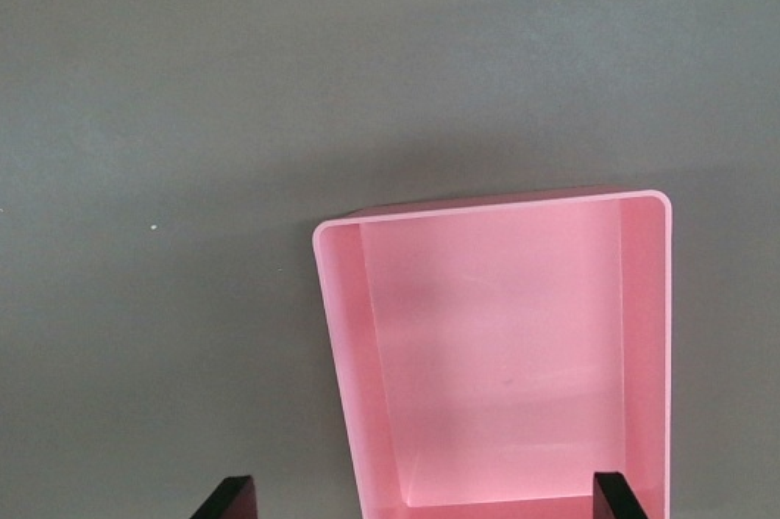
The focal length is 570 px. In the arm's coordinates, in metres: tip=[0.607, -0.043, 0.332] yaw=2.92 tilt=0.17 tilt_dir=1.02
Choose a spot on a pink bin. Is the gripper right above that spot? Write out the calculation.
Pink bin: at (499, 331)
Spot straight below the gripper: (466, 240)
Error right in the picture ≈ 0.028 m
Error up in the picture ≈ -0.084 m
Picture right, in the arm's axes = (cos(yaw), sin(yaw)) = (cos(2.92), sin(2.92)) = (-0.976, 0.220)
Picture up, in the arm's axes = (-sin(yaw), cos(yaw)) = (-0.220, -0.976)
Move = error right × picture right + error up × picture up = 0.028 × (-0.976, 0.220) + (-0.084) × (-0.220, -0.976) = (-0.009, 0.088) m
Goal = tip + move = (0.607, -0.043) + (-0.009, 0.088) = (0.598, 0.045) m
Distance to move = √((-0.009)² + 0.088²) = 0.088 m
Lined up (within 0.02 m)? 0.088 ≥ 0.02, so no
